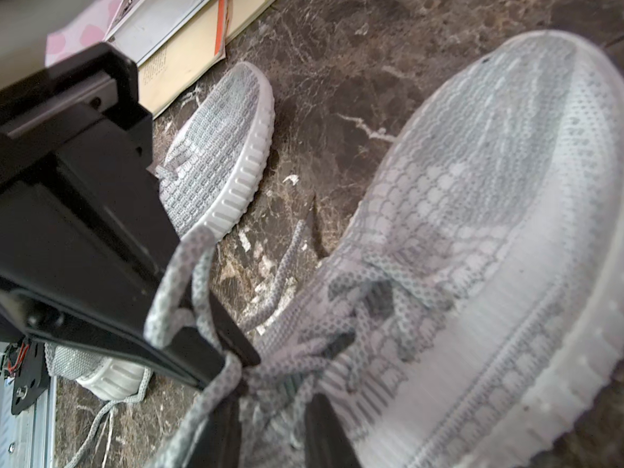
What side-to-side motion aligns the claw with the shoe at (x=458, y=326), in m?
0.059 m to the right.
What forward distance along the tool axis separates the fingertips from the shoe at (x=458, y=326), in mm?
23 mm.
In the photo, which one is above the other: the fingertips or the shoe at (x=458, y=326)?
The shoe at (x=458, y=326).
